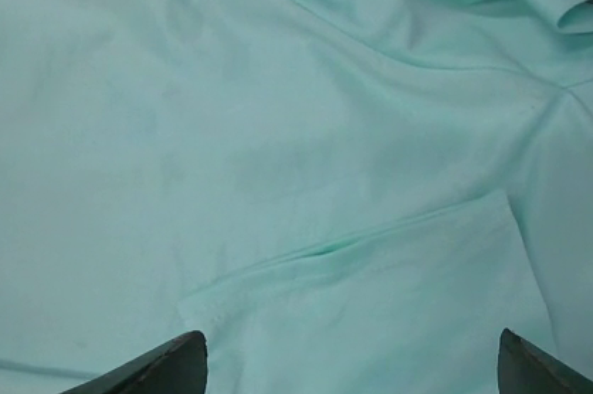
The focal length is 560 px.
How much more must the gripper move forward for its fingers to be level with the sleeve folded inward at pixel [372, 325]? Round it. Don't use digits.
Seven centimetres.
